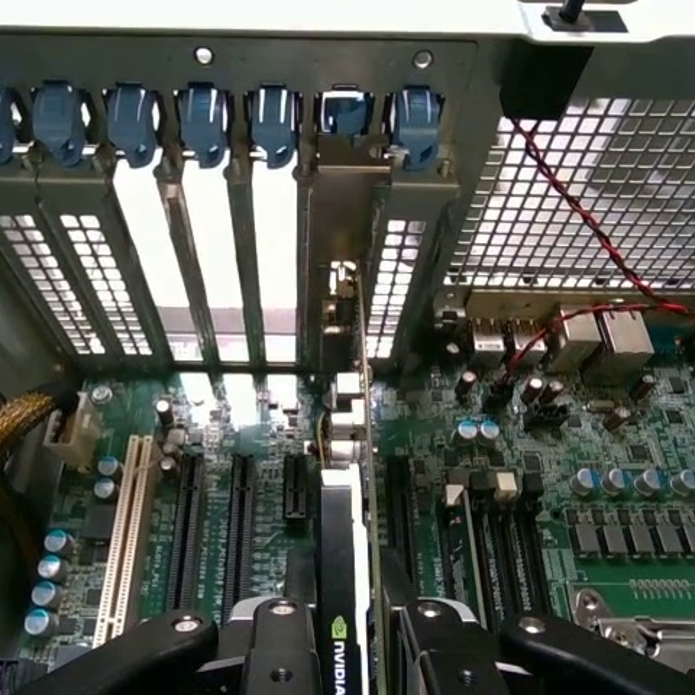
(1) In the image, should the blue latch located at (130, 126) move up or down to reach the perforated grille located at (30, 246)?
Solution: Down
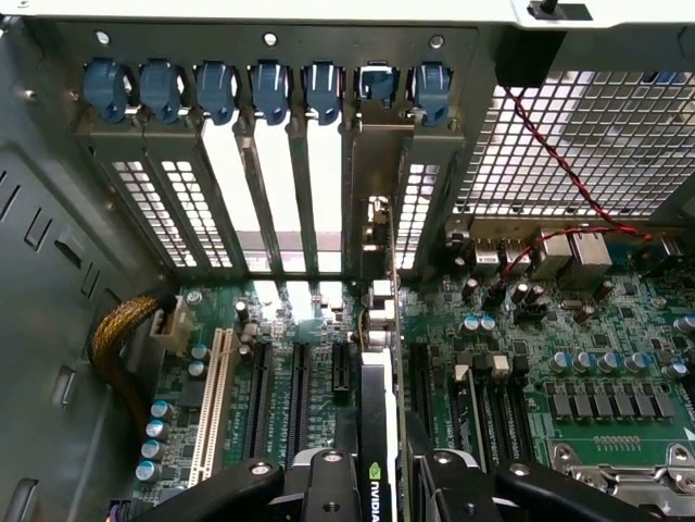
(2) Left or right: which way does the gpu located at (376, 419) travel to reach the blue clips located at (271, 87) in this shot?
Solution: Left
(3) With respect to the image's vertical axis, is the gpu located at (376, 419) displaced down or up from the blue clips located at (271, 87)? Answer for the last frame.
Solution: Down
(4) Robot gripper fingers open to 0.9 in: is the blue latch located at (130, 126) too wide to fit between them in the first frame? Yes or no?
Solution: No
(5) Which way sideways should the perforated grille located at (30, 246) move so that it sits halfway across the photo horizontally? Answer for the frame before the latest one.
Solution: Right
